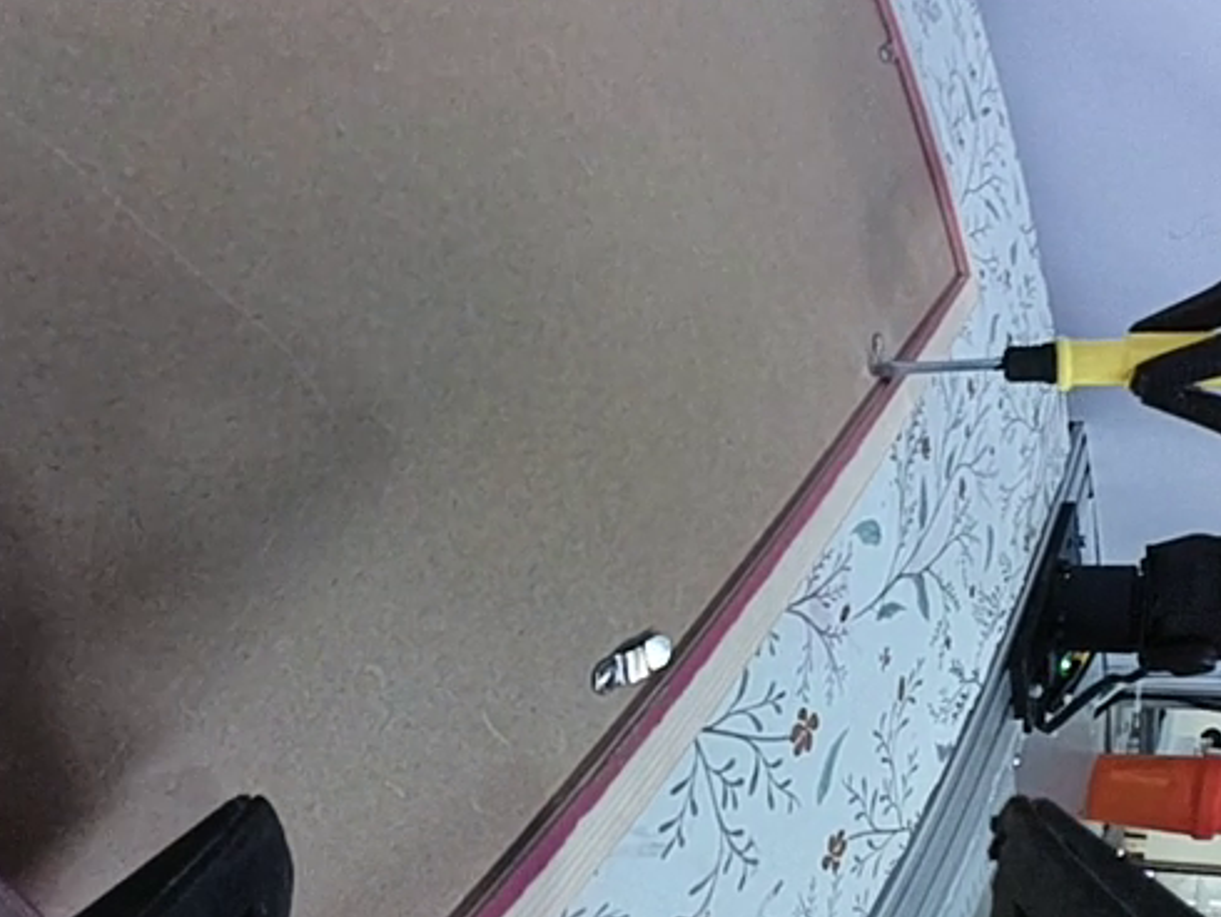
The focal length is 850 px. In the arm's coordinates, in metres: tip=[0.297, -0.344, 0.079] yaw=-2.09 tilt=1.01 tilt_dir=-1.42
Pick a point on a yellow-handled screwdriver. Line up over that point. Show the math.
Yellow-handled screwdriver: pixel (1067, 365)
Going straight down, the gripper lands at: (357, 758)
Offset right in the picture ≈ 0.218 m
Offset up in the picture ≈ 0.091 m
Picture right, in the arm's axes = (cos(yaw), sin(yaw)) = (cos(-2.09), sin(-2.09)) = (-0.496, -0.868)
Picture up, in the arm's axes = (-sin(yaw), cos(yaw)) = (0.868, -0.496)
Move = offset right · picture right + offset up · picture up = 0.218 · (-0.496, -0.868) + 0.091 · (0.868, -0.496) = (-0.029, -0.234) m
New position = tip + move = (0.297, -0.344) + (-0.029, -0.234) = (0.268, -0.578) m
Distance to move = √((-0.029)² + (-0.234)²) = 0.236 m
Already lined up (within 0.02 m)? 0.236 ≥ 0.02, so no
